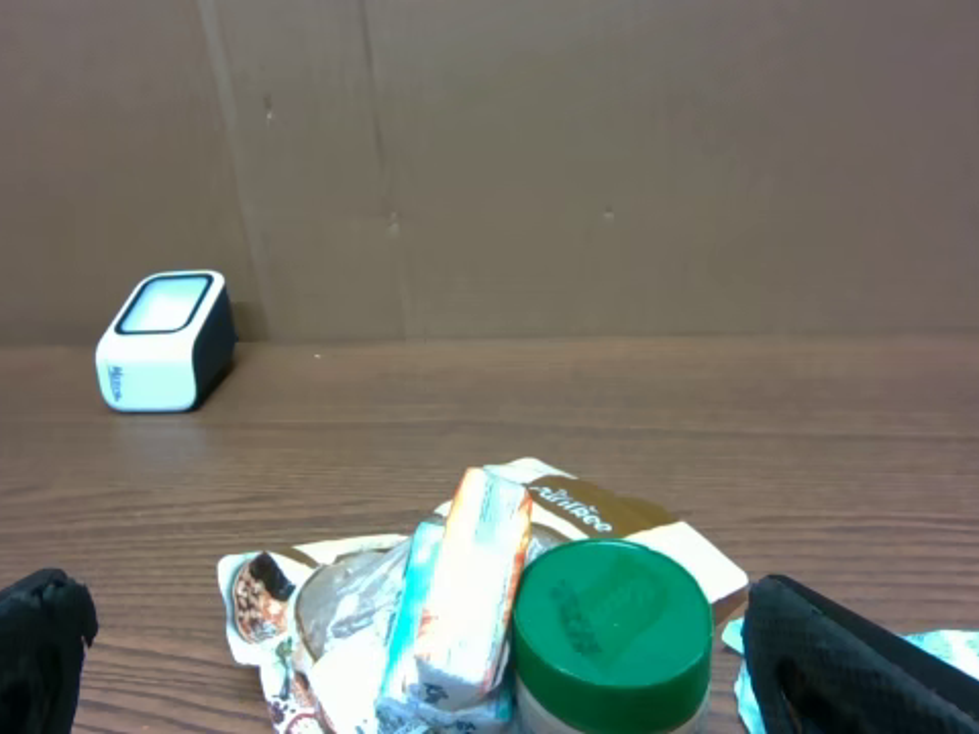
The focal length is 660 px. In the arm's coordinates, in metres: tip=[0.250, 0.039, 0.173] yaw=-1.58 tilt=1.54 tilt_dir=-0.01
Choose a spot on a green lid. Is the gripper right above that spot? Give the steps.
Green lid: at (612, 628)
Going straight down, the gripper lands: below the image
Error right in the image ≈ 0.049 m
Error up in the image ≈ 0.082 m
Image right, in the arm's axes = (cos(yaw), sin(yaw)) = (cos(-1.58), sin(-1.58)) = (-0.009, -1.000)
Image up, in the arm's axes = (-sin(yaw), cos(yaw)) = (1.000, -0.009)
Move = error right * image right + error up * image up = 0.049 * (-0.009, -1.000) + 0.082 * (1.000, -0.009) = (0.082, -0.050) m
Goal = tip + move = (0.250, 0.039) + (0.082, -0.050) = (0.332, -0.011) m
Length of the move = sqrt(0.082^2 + (-0.050)^2) = 0.096 m
Lined up (within 0.02 m)? 0.096 >= 0.02, so no
